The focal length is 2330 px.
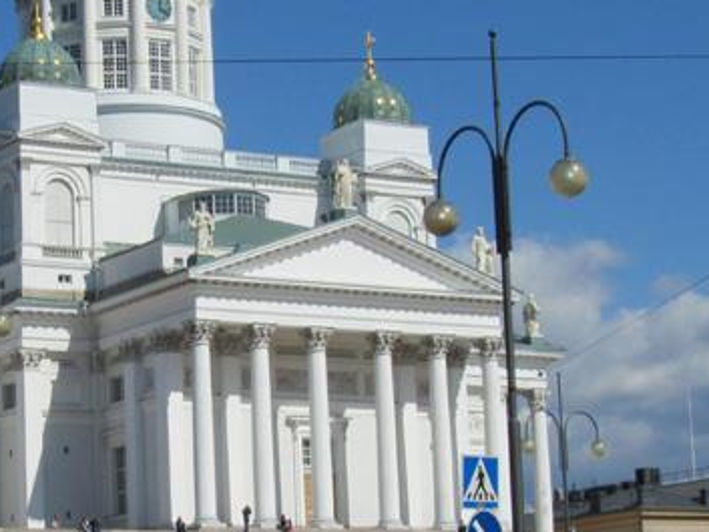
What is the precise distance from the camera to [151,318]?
78935mm

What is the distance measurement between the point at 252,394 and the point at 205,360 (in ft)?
10.4

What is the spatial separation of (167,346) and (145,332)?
101 centimetres

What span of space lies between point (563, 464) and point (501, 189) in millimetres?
27446

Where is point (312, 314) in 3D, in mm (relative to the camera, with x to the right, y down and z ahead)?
(-1438, 1641, 79347)

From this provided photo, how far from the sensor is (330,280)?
262 ft

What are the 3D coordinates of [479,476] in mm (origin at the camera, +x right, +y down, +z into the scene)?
(1453, 2477, 27530)

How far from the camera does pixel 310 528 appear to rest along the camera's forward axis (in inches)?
2916

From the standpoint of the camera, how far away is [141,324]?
79.5 m

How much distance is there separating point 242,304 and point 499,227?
152 feet

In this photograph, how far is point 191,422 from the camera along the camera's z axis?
3074 inches

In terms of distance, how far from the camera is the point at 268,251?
7817 cm

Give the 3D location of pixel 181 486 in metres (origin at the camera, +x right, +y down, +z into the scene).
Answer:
(-5.73, 7.35, 77.06)

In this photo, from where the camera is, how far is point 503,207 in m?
31.8

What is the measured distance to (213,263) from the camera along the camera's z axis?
76.7 m

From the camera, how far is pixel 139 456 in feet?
259
